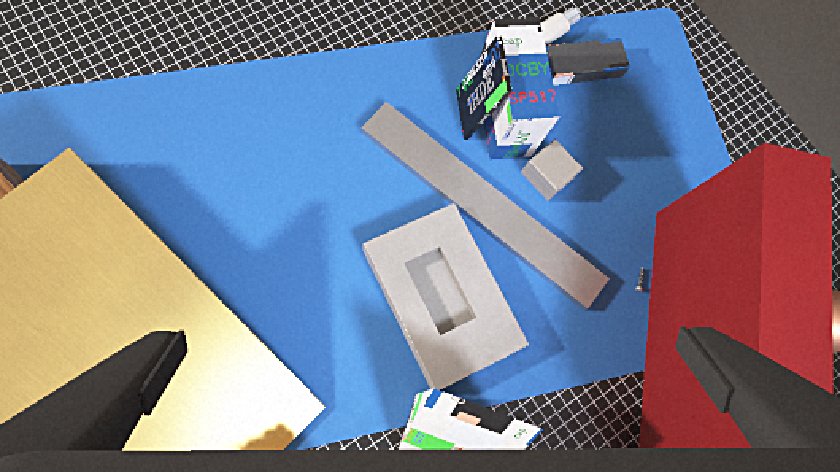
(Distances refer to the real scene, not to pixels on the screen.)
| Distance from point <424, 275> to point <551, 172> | 129 mm |
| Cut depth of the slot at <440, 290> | 10 mm |
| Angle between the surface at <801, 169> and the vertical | 90° |
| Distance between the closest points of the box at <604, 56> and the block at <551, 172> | 61 mm |
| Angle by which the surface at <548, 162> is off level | 0° |
